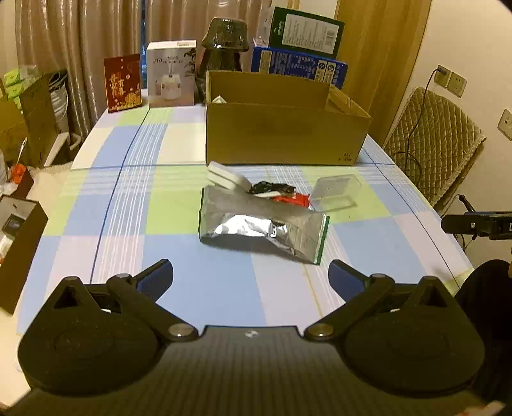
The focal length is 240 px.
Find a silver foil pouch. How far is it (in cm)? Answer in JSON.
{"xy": [297, 230], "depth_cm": 31.1}
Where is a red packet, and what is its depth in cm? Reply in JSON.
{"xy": [121, 69], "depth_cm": 48.8}
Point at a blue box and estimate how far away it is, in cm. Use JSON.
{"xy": [267, 60], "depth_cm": 57.2}
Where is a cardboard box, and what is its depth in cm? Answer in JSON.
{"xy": [272, 119], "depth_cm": 40.1}
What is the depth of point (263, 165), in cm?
47.8
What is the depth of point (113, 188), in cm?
37.7
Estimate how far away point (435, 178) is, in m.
0.765
